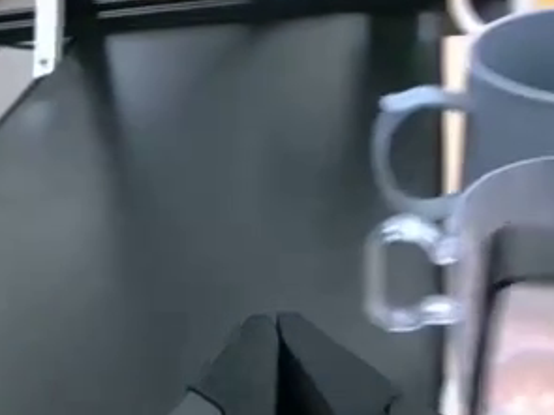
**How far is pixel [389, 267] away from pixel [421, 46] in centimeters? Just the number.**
30.5

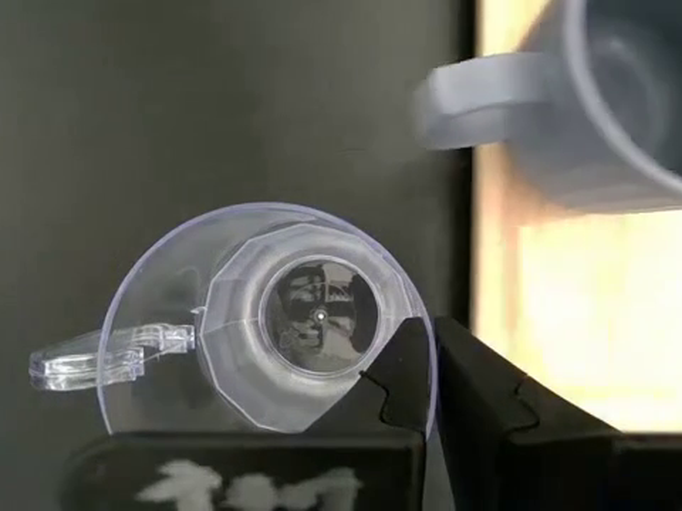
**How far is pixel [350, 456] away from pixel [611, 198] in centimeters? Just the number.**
13.4

